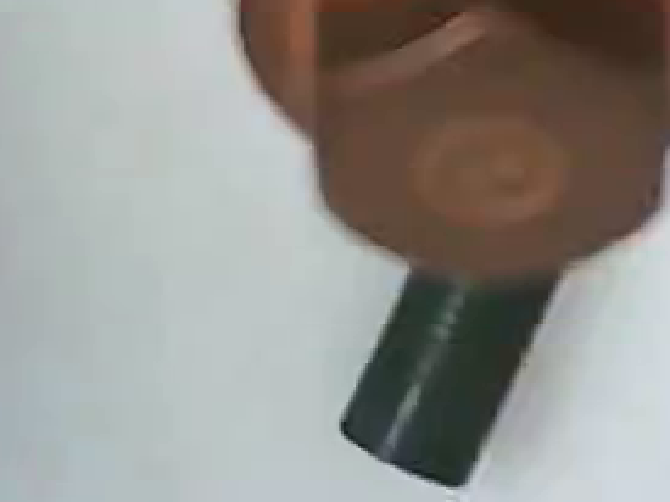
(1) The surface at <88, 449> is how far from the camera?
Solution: roughly 298 millimetres
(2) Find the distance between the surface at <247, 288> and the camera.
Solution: roughly 305 millimetres
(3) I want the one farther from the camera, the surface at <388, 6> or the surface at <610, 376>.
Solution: the surface at <610, 376>
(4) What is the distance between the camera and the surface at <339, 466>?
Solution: roughly 299 millimetres
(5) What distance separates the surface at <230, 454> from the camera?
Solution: roughly 299 millimetres
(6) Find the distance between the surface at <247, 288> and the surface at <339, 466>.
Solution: roughly 54 millimetres
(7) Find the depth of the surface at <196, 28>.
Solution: roughly 311 millimetres
